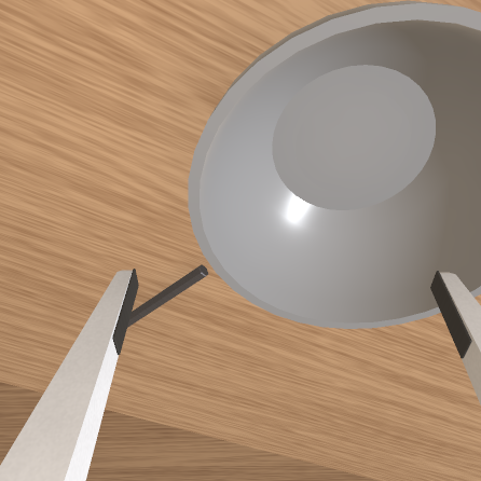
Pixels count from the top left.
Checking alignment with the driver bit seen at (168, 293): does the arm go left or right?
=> Left
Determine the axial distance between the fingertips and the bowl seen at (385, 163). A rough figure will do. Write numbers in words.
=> Four centimetres
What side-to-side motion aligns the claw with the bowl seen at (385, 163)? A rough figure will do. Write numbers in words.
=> Right four centimetres
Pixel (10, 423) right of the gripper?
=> No
